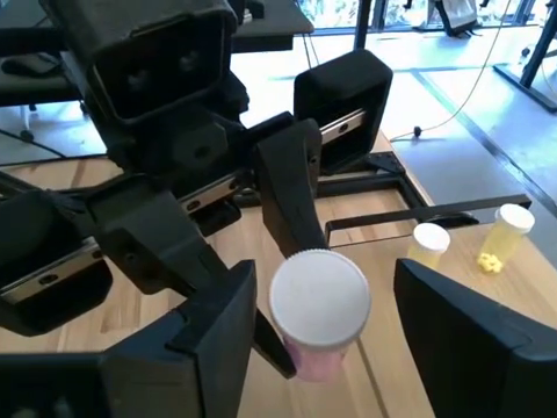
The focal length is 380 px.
Prompt: Tell me if the white cap at (318, 294) would slide into a 1 centimeter opening without touching the sides.
Response: no

Prompt: Tell me the distance from the viewpoint to the yellow medicine bottle at (514, 218).
Response: approximately 29.5 centimeters

Prompt: Using depth, how far is the white cap at (318, 294) from the yellow medicine bottle at (514, 218)?
Response: approximately 26.3 centimeters

Prompt: How far back from the lens is the white cap at (318, 294)?
Response: approximately 9.3 centimeters

